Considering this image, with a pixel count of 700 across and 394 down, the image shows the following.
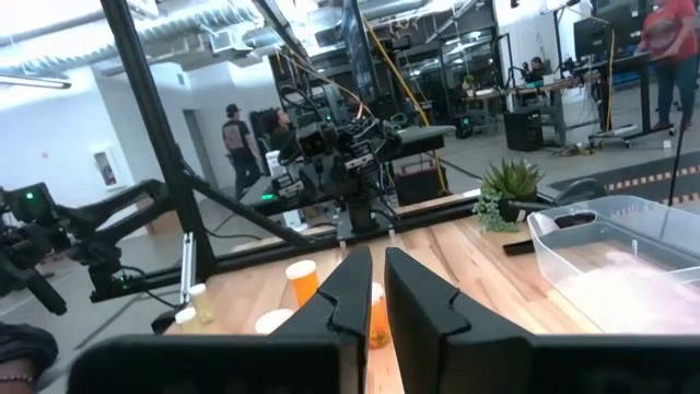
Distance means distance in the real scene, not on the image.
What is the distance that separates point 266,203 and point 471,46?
488.2 centimetres

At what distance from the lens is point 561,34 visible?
4.310m

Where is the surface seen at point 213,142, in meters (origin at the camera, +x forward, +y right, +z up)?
(4.852, -1.868, 0.778)

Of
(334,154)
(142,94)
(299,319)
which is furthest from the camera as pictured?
(142,94)

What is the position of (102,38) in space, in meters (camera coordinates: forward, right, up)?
(4.375, -3.090, 2.004)

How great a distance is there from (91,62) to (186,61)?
119.2 centimetres

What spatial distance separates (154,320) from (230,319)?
160 millimetres

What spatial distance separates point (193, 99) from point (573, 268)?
519.8cm

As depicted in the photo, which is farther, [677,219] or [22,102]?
[22,102]

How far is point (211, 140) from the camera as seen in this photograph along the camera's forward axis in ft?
15.912

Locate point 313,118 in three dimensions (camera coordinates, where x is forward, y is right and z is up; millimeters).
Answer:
(650, -67, 148)

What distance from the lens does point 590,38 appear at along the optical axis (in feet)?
13.481

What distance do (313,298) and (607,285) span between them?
36.7 cm

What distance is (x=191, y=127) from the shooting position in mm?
4807

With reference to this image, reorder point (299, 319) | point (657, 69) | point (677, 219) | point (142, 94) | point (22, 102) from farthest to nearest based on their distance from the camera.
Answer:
point (22, 102), point (657, 69), point (142, 94), point (677, 219), point (299, 319)

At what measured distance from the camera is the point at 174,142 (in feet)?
2.452

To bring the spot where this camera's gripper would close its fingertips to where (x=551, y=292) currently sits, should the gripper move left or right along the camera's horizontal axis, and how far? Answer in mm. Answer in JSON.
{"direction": "right", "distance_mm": 241}

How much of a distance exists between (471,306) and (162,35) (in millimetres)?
5595

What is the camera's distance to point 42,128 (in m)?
4.503

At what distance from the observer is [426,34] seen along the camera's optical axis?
16.359 ft

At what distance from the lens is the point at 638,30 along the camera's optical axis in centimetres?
382.6

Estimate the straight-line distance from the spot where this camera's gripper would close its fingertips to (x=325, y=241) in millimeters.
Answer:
669

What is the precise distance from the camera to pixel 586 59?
13.641 feet

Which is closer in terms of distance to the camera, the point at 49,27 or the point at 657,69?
the point at 657,69

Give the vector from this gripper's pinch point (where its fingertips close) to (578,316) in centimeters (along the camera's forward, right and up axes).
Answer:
(27.7, 24.1, -11.1)

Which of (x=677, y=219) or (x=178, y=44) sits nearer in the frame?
(x=677, y=219)

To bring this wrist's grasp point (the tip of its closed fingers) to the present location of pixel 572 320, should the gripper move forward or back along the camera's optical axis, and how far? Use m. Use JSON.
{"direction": "forward", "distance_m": 0.274}
